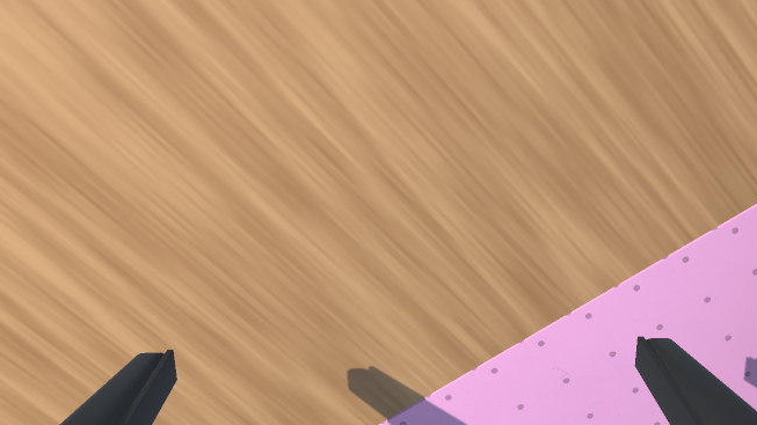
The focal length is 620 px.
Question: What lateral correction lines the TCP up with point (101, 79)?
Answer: From here, 63 millimeters left.

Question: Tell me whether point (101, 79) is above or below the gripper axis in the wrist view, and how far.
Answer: Estimate: 49 millimeters up.

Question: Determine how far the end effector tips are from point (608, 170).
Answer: Around 63 millimeters to point (608, 170).

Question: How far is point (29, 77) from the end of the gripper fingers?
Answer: roughly 95 millimeters

